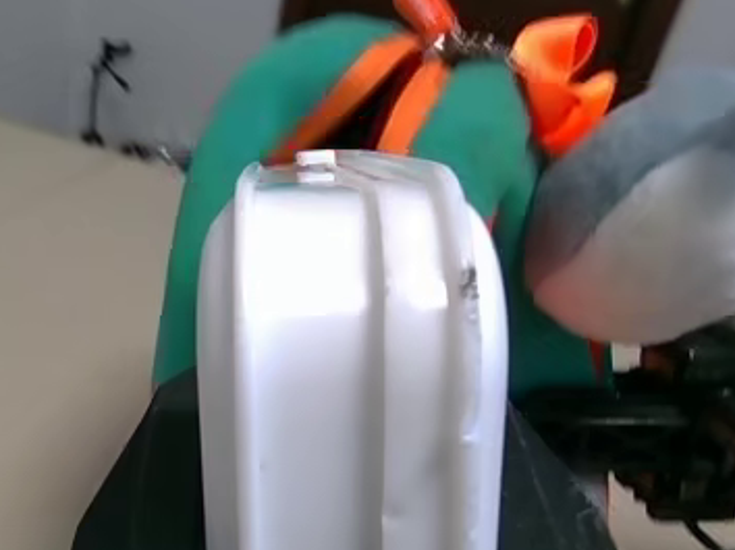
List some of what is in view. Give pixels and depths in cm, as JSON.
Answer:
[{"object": "case", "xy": [354, 432], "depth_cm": 7.2}, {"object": "backpack", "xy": [324, 119], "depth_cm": 24.5}]

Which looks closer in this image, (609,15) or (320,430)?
(320,430)

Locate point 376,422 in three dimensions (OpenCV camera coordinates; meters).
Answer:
(0.001, 0.013, 0.072)

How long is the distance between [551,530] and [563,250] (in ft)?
0.511

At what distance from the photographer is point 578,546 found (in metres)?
0.081

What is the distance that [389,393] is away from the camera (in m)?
0.071

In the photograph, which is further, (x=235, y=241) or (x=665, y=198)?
(x=665, y=198)

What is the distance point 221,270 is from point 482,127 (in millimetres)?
177

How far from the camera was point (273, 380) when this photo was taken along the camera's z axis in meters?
0.070

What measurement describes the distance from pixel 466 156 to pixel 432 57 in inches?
1.69

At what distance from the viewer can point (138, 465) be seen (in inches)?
3.46

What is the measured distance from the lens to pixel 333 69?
25.5cm

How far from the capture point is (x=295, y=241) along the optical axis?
2.93 inches

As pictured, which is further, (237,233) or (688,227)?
(688,227)

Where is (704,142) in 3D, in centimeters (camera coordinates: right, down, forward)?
(7.9, -3.1, 21.0)

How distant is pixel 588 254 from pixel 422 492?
0.164m

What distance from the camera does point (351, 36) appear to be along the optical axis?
0.269 meters

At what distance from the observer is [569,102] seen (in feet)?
0.830
